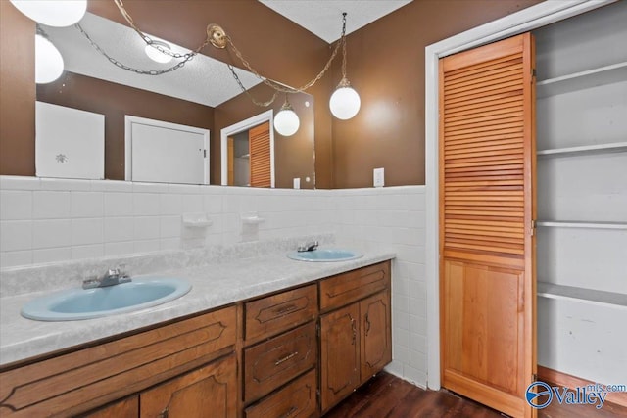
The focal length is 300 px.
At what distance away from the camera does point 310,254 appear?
79.4 inches

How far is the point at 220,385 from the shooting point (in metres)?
1.10

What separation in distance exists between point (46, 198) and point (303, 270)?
1.11 meters

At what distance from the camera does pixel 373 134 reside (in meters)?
2.20

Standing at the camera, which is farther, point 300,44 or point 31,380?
point 300,44

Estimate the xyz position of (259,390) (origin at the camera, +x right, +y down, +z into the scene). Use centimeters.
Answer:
(-22, 75, 123)

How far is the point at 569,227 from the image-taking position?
1.76 metres

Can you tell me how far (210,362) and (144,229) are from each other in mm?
718

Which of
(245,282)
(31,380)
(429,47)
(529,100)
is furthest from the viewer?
(429,47)

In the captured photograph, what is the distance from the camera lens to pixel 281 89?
2.13m

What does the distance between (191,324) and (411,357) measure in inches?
60.7

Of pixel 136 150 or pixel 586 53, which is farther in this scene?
pixel 586 53

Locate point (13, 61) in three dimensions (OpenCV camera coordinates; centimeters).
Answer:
(-117, -57, 115)

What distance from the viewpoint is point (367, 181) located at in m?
2.24

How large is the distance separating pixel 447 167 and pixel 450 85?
50 cm

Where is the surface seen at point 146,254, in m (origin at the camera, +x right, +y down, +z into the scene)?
(-0.79, 0.21, 1.41)

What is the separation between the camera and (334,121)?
97.7 inches

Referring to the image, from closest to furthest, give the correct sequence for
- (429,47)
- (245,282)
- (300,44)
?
(245,282), (429,47), (300,44)

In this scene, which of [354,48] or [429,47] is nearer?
[429,47]

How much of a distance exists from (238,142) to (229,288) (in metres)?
1.00

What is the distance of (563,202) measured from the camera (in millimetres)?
1871

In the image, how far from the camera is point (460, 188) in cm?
179

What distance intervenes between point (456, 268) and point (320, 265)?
2.90ft
